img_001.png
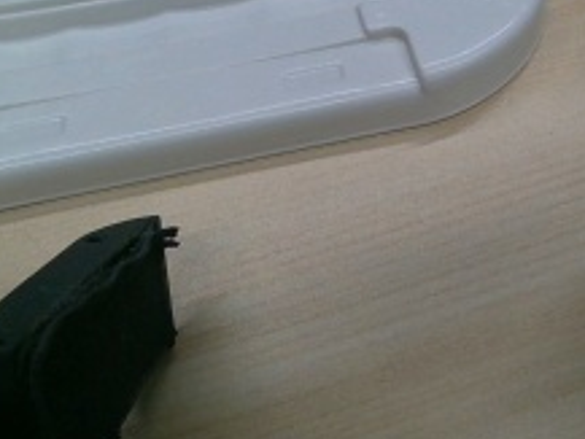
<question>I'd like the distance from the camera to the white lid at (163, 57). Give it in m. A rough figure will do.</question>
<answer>~0.13 m.</answer>
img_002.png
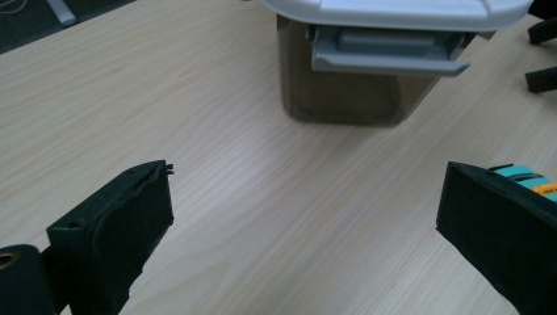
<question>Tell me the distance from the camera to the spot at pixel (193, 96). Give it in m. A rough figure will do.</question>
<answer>~0.30 m.</answer>
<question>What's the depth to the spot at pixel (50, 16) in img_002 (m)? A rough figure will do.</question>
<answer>~1.47 m.</answer>
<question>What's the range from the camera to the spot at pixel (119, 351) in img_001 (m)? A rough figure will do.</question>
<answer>~0.08 m.</answer>
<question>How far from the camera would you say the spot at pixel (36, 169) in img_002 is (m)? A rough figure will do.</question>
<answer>~0.25 m.</answer>
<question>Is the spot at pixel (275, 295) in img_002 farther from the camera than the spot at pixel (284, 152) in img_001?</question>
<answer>Yes.</answer>
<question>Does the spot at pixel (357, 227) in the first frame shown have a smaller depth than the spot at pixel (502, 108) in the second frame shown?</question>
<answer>Yes.</answer>
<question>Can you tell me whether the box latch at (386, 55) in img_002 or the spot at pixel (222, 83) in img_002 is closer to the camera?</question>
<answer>The box latch at (386, 55) in img_002.</answer>
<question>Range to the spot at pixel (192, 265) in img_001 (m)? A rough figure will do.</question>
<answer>~0.11 m.</answer>
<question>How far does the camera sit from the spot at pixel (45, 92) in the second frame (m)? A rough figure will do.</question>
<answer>~0.30 m.</answer>
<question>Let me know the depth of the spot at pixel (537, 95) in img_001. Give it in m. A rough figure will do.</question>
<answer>~0.12 m.</answer>
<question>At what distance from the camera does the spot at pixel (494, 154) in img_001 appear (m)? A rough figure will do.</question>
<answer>~0.12 m.</answer>
